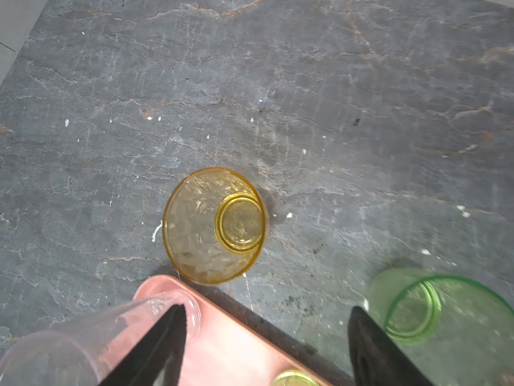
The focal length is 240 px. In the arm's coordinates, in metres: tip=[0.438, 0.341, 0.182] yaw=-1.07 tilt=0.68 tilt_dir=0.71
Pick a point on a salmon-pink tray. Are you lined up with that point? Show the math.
Salmon-pink tray: at (232, 361)
Spot straight below the gripper: (290, 261)
Gap right in the picture ≈ -0.062 m
Gap up in the picture ≈ -0.094 m
Picture right, in the arm's axes = (cos(yaw), sin(yaw)) = (cos(-1.07), sin(-1.07)) = (0.480, -0.877)
Picture up, in the arm's axes = (-sin(yaw), cos(yaw)) = (0.877, 0.480)
Move = gap right · picture right + gap up · picture up = -0.062 · (0.480, -0.877) + (-0.094) · (0.877, 0.480) = (-0.112, 0.009) m
New position = tip + move = (0.438, 0.341) + (-0.112, 0.009) = (0.326, 0.350) m
Length of the move = √((-0.112)² + 0.009²) = 0.112 m
Lined up (within 0.02 m)? 0.112 ≥ 0.02, so no
